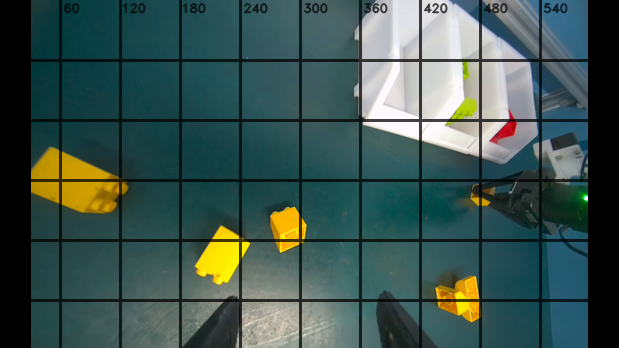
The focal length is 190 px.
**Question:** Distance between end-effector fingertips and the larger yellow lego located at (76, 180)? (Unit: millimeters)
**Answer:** 183

